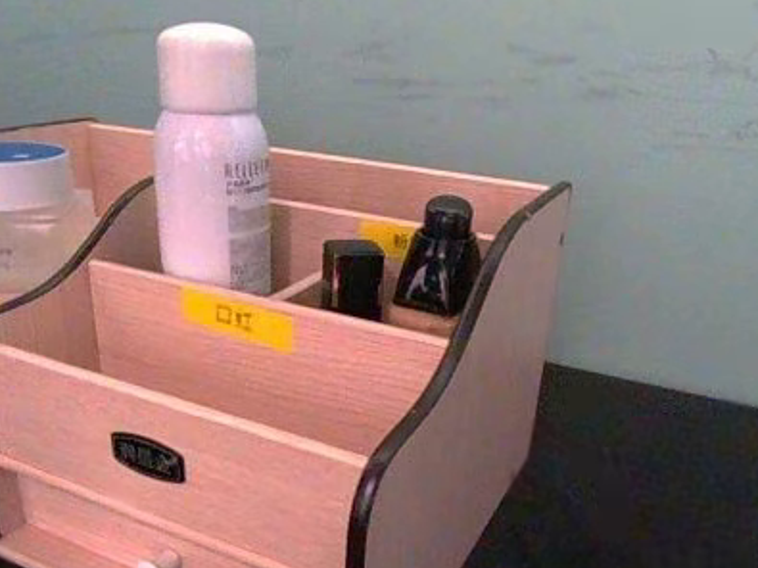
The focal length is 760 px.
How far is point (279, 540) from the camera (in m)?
0.233
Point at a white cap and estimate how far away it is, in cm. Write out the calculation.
Pixel: (206, 60)
Endpoints: (160, 68), (254, 68)
Apparent span = 254 - 160 = 94 px
Actual span ≈ 3.3 cm
Distance from the camera = focal length · actual span / apparent span = 760 · 3.3 / 94 = 26.7 cm
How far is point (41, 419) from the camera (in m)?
0.265
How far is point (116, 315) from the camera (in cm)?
30.8
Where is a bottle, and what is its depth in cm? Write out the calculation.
Pixel: (212, 144)
Endpoints: (212, 23), (212, 283)
Apparent span = 283 - 23 = 260 px
Actual span ≈ 9.3 cm
Distance from the camera = focal length · actual span / apparent span = 760 · 9.3 / 260 = 27.2 cm
